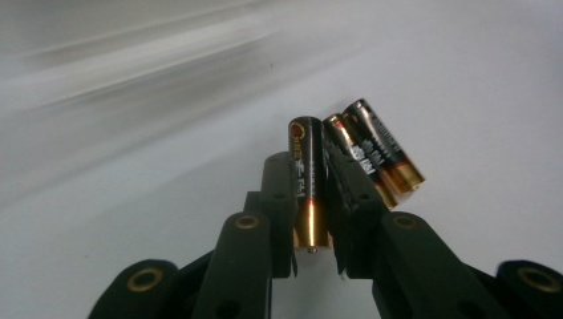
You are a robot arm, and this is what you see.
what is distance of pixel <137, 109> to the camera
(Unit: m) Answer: About 0.126 meters.
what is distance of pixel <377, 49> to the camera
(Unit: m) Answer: About 0.179 meters.
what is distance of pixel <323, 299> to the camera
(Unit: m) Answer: About 0.113 meters.
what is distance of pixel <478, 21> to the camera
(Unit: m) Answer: About 0.218 meters.
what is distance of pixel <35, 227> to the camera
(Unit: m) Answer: About 0.100 meters.
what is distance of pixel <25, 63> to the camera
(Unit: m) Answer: About 0.123 meters.
